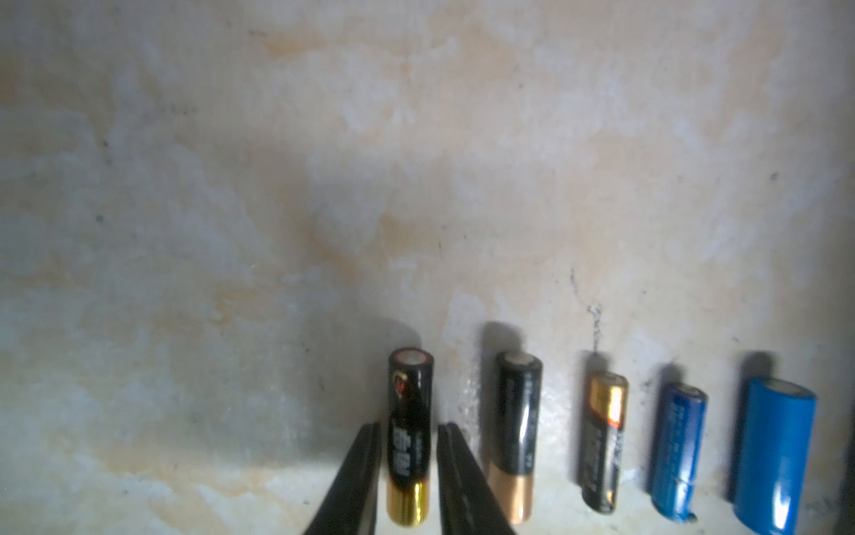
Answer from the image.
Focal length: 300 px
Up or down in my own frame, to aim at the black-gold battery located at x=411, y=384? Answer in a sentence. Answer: Go up.
